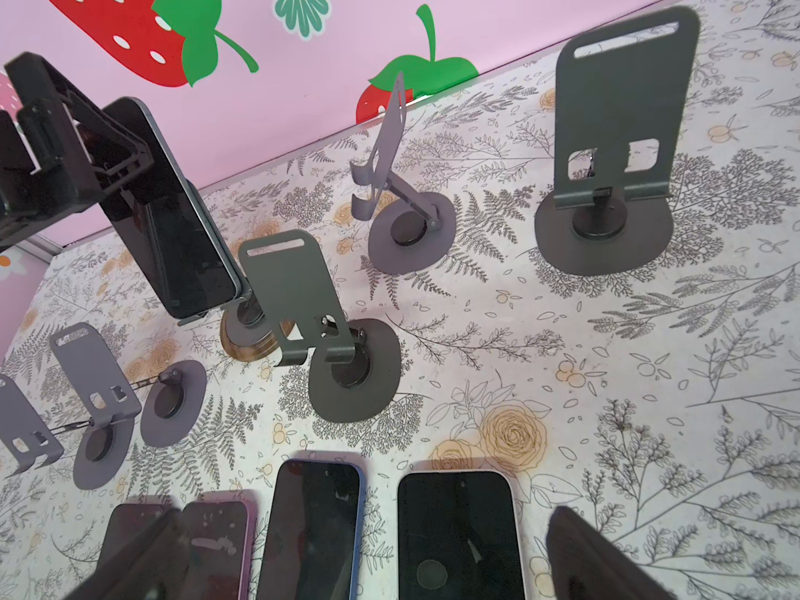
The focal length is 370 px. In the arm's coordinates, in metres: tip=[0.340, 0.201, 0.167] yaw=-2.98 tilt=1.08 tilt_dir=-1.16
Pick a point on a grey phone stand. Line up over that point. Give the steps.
Grey phone stand: pixel (601, 220)
Where the gripper would land: (473, 548)
Offset right in the image ≈ 0.120 m
Offset up in the image ≈ 0.184 m
Image right, in the arm's axes = (cos(yaw), sin(yaw)) = (cos(-2.98), sin(-2.98)) = (-0.987, -0.161)
Image up, in the arm's axes = (-sin(yaw), cos(yaw)) = (0.161, -0.987)
Move = offset right × image right + offset up × image up = 0.120 × (-0.987, -0.161) + 0.184 × (0.161, -0.987) = (-0.089, -0.201) m
Target = tip + move = (0.340, 0.201) + (-0.089, -0.201) = (0.251, 0.000) m
Length of the move = √((-0.089)² + (-0.201)²) = 0.220 m
Lined up already (within 0.02 m)? 0.220 ≥ 0.02, so no
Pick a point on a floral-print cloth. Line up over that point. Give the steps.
Floral-print cloth: pixel (678, 395)
Where the gripper would land: (473, 548)
Offset right in the image ≈ 0.123 m
Offset up in the image ≈ 0.066 m
Image right, in the arm's axes = (cos(yaw), sin(yaw)) = (cos(-2.98), sin(-2.98)) = (-0.987, -0.161)
Image up, in the arm's axes = (-sin(yaw), cos(yaw)) = (0.161, -0.987)
Move = offset right × image right + offset up × image up = 0.123 × (-0.987, -0.161) + 0.066 × (0.161, -0.987) = (-0.111, -0.085) m
Target = tip + move = (0.340, 0.201) + (-0.111, -0.085) = (0.229, 0.116) m
Length of the move = √((-0.111)² + (-0.085)²) = 0.140 m
Lined up already (within 0.02 m)? 0.140 ≥ 0.02, so no
